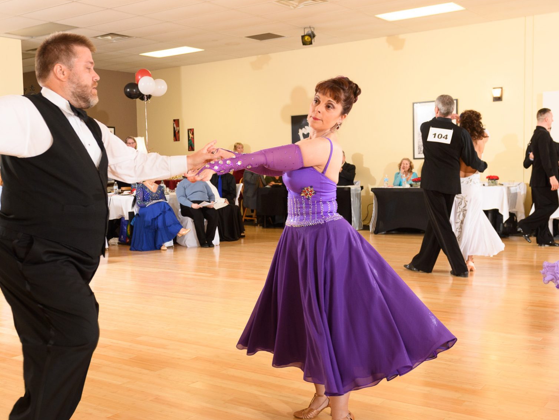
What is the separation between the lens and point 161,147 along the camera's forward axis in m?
14.5

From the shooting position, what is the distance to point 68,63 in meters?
2.23

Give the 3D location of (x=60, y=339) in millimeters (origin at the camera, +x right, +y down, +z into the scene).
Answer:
(-720, 426, 2155)

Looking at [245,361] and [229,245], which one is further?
[229,245]

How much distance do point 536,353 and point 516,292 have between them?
1.85 meters

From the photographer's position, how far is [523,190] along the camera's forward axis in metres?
10.1

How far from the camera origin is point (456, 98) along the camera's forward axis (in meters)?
10.9

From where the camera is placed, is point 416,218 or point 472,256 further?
point 416,218

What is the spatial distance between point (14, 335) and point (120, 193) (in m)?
5.75

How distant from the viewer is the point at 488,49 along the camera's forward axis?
10.6m

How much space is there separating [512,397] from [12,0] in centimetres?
710

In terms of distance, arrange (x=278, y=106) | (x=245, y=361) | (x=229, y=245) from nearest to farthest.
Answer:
(x=245, y=361) < (x=229, y=245) < (x=278, y=106)

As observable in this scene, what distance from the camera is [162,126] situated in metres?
14.5

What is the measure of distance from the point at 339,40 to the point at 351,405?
369 inches

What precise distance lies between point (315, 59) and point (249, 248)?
15.2ft

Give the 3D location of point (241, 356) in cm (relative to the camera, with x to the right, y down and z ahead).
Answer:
(-22, 85, 393)

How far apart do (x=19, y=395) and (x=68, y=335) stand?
1281 millimetres

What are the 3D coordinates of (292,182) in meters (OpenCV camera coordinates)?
(0.05, -0.11, 2.69)

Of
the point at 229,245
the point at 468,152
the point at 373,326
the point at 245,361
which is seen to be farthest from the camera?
the point at 229,245

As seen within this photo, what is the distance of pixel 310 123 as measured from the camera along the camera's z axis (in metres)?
2.74

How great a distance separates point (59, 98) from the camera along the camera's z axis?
2.22 m

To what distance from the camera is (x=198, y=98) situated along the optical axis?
1384 centimetres

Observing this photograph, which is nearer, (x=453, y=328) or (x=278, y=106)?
(x=453, y=328)
